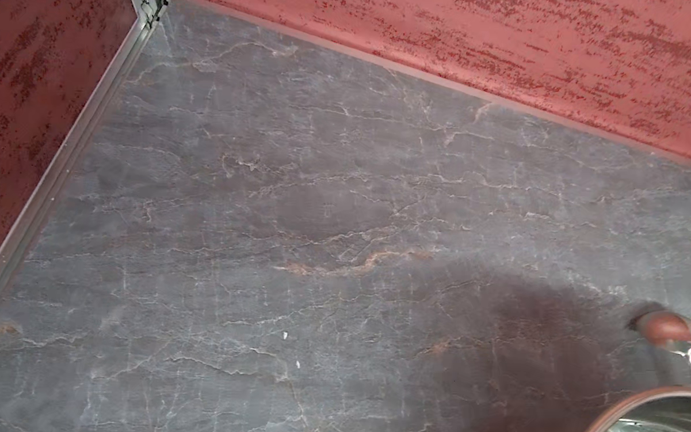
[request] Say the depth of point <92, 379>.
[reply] 337 millimeters
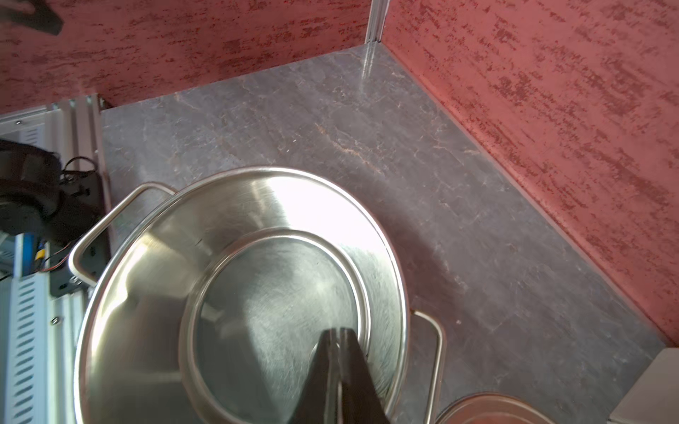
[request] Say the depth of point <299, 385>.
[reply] 312 millimeters
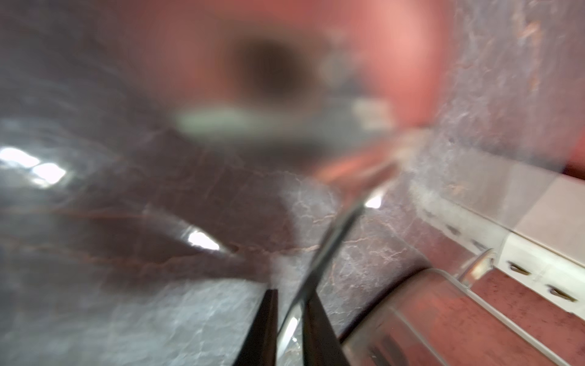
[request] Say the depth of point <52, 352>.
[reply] 65 millimeters
